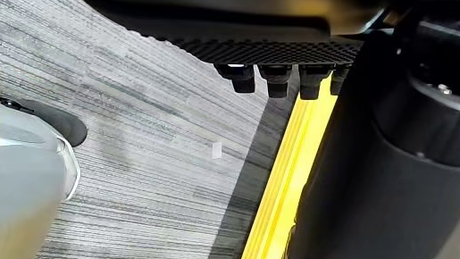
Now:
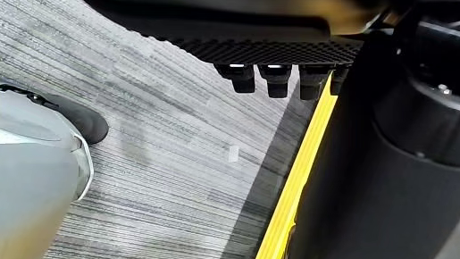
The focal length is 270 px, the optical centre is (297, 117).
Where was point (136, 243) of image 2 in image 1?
[123, 244]
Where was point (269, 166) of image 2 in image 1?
[253, 160]
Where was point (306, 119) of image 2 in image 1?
[287, 112]
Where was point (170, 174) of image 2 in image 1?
[153, 174]
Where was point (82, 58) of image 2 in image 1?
[55, 61]
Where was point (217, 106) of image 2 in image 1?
[197, 104]
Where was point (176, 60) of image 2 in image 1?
[152, 59]
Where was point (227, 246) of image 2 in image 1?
[215, 240]
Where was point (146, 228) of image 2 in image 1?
[132, 228]
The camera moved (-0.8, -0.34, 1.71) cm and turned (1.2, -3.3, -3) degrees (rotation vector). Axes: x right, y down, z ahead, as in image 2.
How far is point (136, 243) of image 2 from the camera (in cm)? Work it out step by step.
Same point in image 1: (123, 244)
Lens distortion: small
Without the rotation = (123, 244) rotated by (-1.2, 3.3, 3) degrees = (136, 238)
Shift in y = 238 − 243 = -5 px, too small to triangulate
Depth by eye ≈ 56.2 cm
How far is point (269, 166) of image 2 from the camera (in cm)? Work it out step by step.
Same point in image 1: (253, 160)
Lens distortion: small
Without the rotation = (253, 160) rotated by (-1.2, 3.3, 3) degrees = (266, 164)
Shift in x = 266 − 269 = -3 px, too small to triangulate
Depth by eye ≈ 76.5 cm
